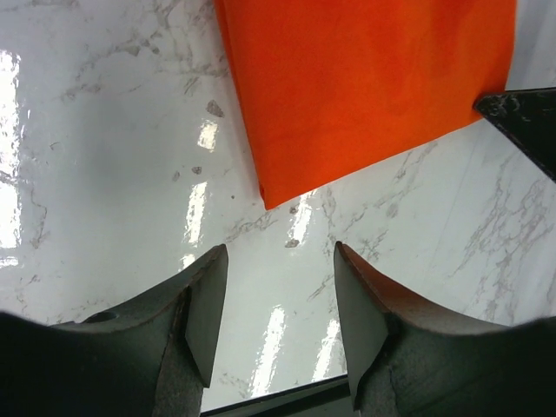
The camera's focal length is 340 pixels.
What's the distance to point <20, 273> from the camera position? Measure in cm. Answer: Close to 16.1 centimeters.
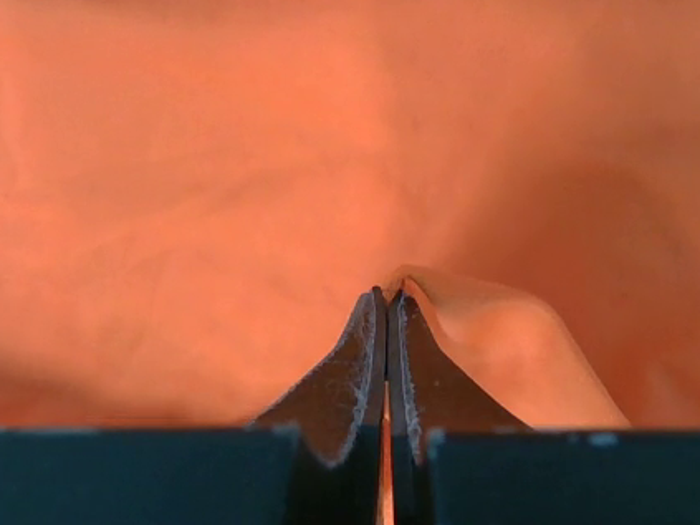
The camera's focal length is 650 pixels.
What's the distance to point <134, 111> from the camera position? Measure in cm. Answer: Close to 25.8 centimeters.
